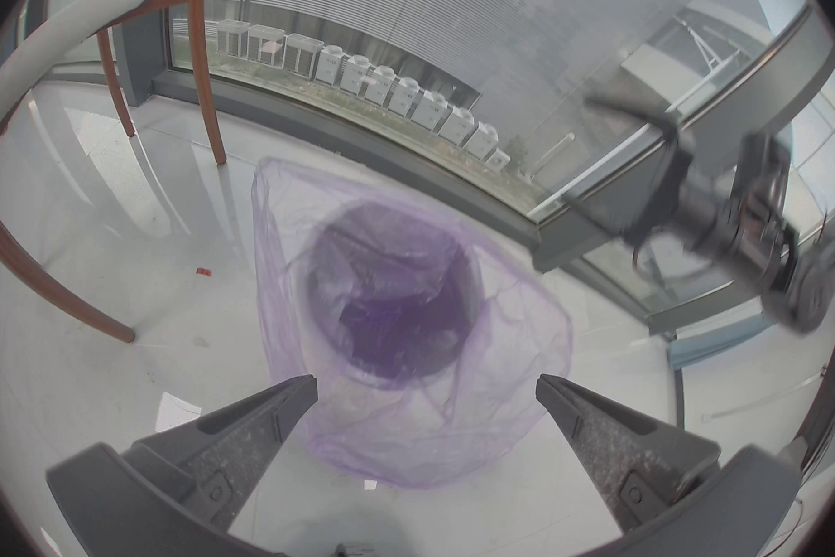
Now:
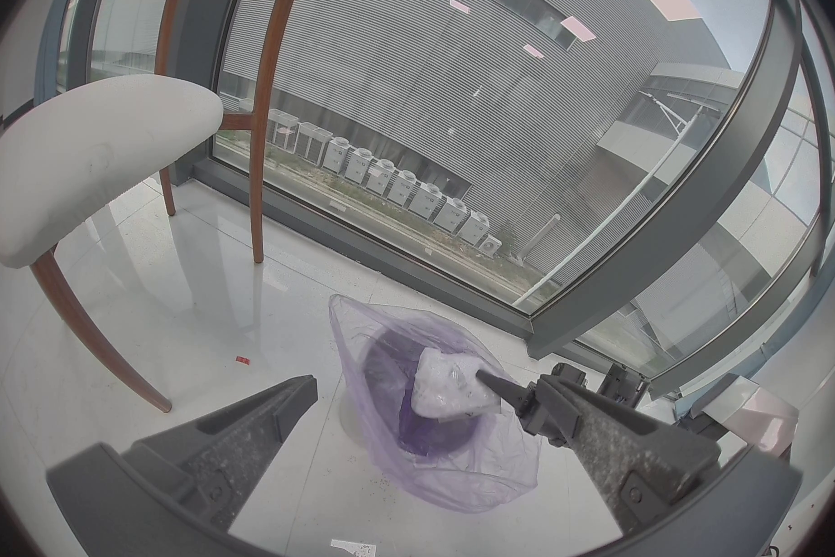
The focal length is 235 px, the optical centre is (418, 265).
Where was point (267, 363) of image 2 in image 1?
[230, 273]
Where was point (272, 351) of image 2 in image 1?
[235, 257]
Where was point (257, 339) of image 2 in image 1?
[218, 246]
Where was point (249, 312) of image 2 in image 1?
[210, 218]
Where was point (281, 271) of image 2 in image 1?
[246, 169]
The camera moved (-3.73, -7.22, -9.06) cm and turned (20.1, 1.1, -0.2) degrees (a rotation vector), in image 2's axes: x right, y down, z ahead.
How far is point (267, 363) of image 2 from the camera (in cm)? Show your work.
Same point in image 1: (230, 273)
Lens distortion: too large to triangulate
Depth by eye ≈ 42.2 cm
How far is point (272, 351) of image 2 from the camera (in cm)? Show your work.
Same point in image 1: (235, 257)
Lens distortion: too large to triangulate
Depth by eye ≈ 44.4 cm
